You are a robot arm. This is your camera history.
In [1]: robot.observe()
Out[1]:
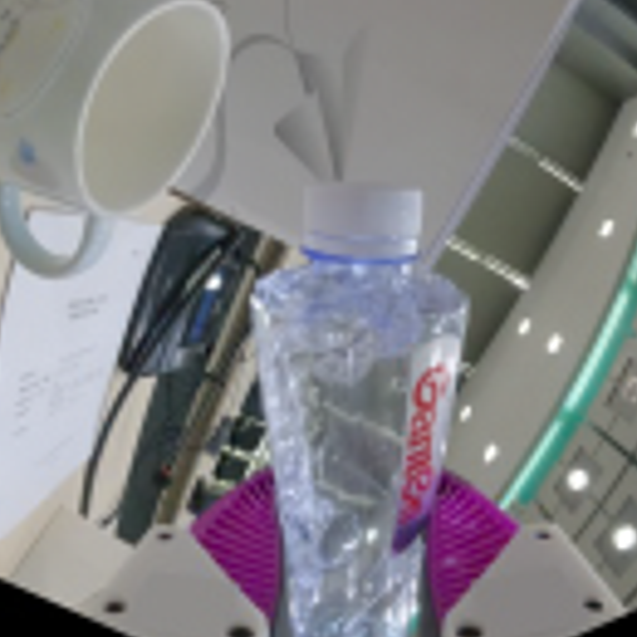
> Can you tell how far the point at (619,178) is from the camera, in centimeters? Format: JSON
{"answer_cm": 341}
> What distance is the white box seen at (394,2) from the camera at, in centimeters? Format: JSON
{"answer_cm": 16}
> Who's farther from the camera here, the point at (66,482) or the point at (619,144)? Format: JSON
{"answer": "point at (619,144)"}
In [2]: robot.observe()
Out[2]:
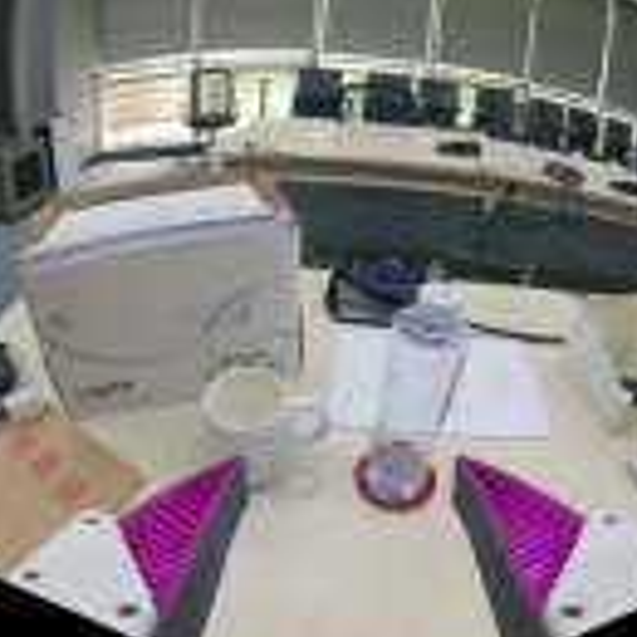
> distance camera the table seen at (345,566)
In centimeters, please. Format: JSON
{"answer_cm": 35}
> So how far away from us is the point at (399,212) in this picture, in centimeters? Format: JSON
{"answer_cm": 195}
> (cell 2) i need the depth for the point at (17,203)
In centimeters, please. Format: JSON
{"answer_cm": 287}
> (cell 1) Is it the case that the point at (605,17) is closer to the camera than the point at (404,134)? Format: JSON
{"answer": false}
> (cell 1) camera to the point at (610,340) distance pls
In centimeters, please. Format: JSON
{"answer_cm": 288}
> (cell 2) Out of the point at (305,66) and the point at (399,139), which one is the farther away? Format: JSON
{"answer": "point at (305,66)"}
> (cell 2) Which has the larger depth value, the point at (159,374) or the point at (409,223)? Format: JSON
{"answer": "point at (409,223)"}
